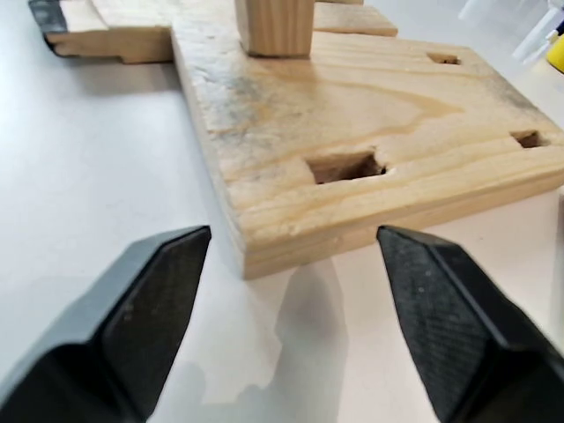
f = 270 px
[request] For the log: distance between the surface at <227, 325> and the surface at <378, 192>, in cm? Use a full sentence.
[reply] The estimated distance from the surface at <378, 192> to the surface at <227, 325> is 7.9 centimetres.
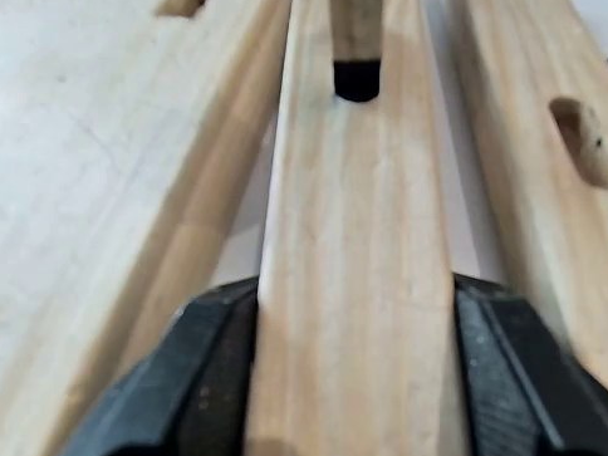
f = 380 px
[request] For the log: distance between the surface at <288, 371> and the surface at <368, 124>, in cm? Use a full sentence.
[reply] The estimated distance from the surface at <368, 124> to the surface at <288, 371> is 6.8 centimetres.
